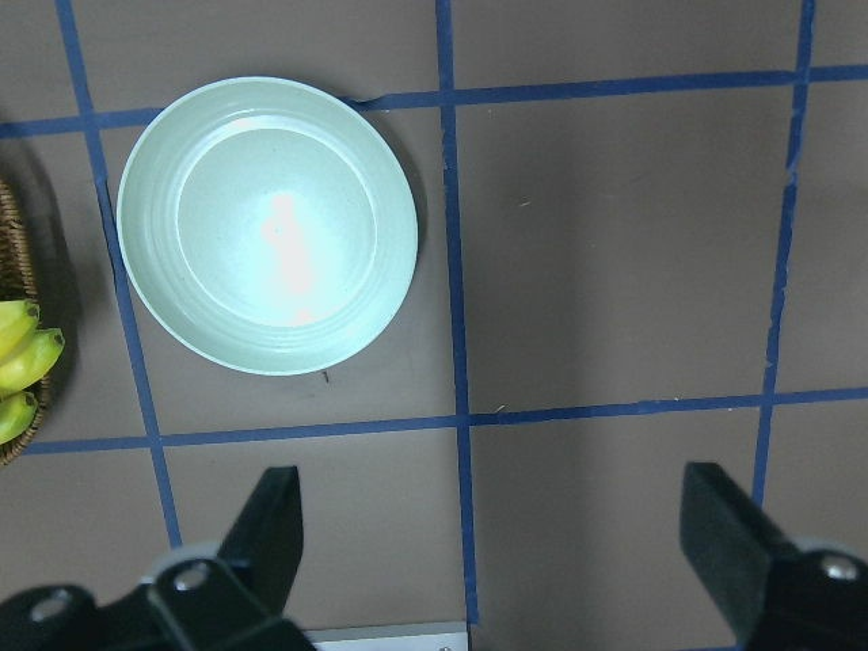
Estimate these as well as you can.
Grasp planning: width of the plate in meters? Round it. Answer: 0.20m
